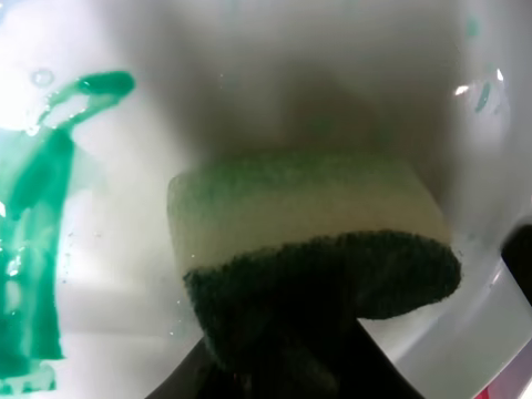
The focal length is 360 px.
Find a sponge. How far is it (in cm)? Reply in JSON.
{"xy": [310, 233], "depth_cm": 5.7}
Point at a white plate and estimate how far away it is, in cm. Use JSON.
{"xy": [476, 87], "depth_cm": 8.8}
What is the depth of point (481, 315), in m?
0.132
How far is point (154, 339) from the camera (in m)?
0.092
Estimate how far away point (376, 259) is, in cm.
6.1
